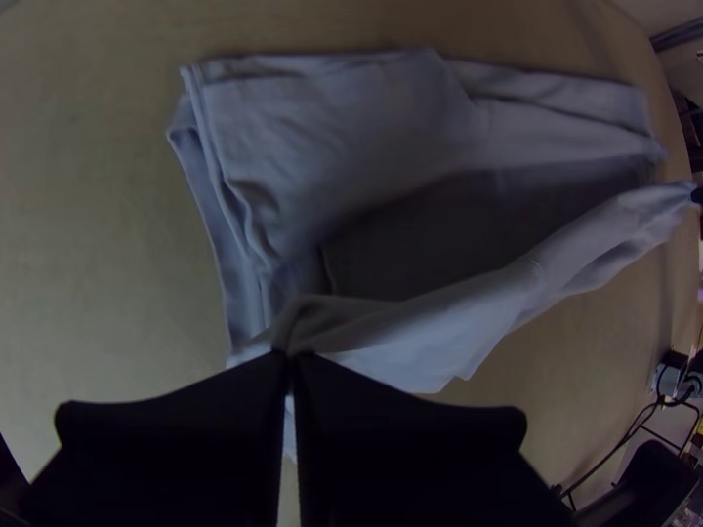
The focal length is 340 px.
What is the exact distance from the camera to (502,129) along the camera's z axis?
9.57 inches

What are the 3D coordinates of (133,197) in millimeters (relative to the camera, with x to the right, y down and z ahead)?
(-147, -47, 193)

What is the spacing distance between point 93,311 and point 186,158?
0.131m

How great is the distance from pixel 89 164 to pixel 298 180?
6.17 inches

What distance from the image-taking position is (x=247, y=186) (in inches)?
7.63

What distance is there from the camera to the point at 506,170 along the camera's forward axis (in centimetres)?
25.1

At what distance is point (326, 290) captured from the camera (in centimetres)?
21.5

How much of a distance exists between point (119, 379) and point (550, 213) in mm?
380

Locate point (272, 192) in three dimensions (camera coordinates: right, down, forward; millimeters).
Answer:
(-47, -43, 199)

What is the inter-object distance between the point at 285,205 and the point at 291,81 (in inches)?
3.36

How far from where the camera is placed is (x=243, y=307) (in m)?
0.212

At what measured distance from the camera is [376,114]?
0.215 m

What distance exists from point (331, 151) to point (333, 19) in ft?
0.436

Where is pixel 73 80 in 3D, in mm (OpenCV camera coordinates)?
(-214, -153, 171)

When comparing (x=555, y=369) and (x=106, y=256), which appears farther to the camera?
(x=555, y=369)

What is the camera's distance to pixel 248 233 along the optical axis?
0.197 meters

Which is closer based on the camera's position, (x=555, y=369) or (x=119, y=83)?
(x=119, y=83)

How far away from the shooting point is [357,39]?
23.2 centimetres

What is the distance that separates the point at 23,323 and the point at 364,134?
302mm

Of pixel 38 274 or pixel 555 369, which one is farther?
pixel 555 369

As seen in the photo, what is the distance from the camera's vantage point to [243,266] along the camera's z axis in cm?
20.7
